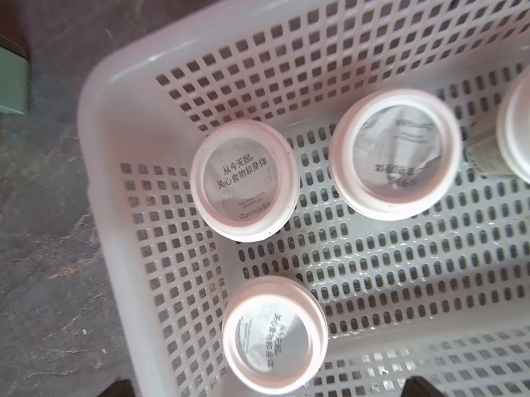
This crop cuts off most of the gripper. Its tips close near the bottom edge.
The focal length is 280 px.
Operator: In order to align with the basket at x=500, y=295, should the arm translate left or right?
A) left
B) right
Robot: B
Operator: Seen from my wrist camera, is the yogurt cup at x=244, y=172 above or below my line, and how far?
A) down: 4.0 cm
B) up: 4.0 cm
Robot: B
Operator: Range to the yogurt cup at x=244, y=172?
A) 7.0 cm
B) 18.1 cm
C) 4.3 cm
D) 11.3 cm
Robot: B
Operator: Should you shift left or right to be lined up with the yogurt cup at x=244, y=172?
A) right
B) left
Robot: B
